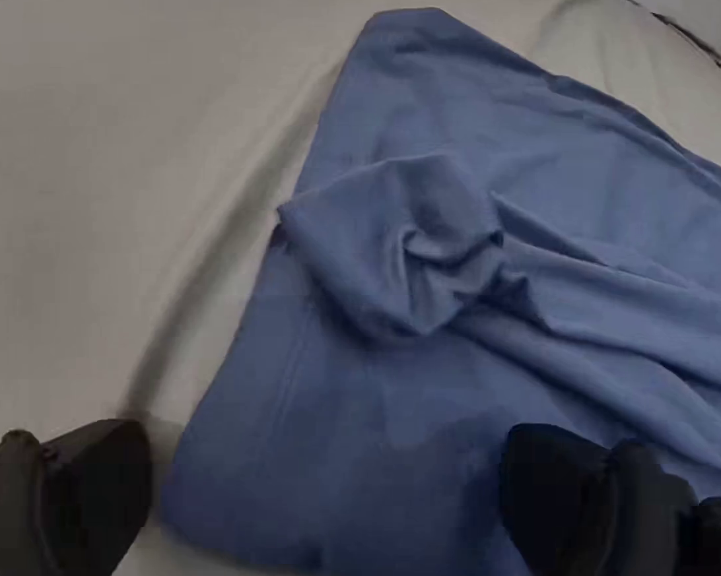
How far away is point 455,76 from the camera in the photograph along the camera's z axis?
19.5 cm

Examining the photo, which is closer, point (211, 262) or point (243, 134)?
point (211, 262)

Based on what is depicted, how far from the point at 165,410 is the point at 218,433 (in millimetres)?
18

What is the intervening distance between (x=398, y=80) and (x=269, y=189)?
103 mm

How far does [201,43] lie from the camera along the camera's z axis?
0.186 metres

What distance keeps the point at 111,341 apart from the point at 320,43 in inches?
8.04

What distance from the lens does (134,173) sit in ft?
0.438

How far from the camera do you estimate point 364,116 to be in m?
0.166

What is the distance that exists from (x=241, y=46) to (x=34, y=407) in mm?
217

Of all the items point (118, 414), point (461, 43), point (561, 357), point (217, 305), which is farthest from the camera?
point (461, 43)

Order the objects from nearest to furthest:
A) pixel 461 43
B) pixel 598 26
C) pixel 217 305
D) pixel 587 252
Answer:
pixel 217 305
pixel 587 252
pixel 461 43
pixel 598 26

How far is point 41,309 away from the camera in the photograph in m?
0.101

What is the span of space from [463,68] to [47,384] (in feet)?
0.852

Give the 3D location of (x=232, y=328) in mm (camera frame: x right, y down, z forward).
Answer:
(-41, 13, 115)

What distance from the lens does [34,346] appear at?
95 millimetres

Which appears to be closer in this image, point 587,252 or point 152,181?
point 152,181

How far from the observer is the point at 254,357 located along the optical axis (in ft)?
0.364

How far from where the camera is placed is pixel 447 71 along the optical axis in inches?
7.68

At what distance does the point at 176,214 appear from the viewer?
0.128 m

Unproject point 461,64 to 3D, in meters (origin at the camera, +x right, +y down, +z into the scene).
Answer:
(0.066, -0.137, 0.200)

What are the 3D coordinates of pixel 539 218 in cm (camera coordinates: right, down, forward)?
(9.0, -3.3, 17.3)

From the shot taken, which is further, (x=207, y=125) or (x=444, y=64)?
(x=444, y=64)

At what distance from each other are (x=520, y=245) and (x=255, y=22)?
221 millimetres
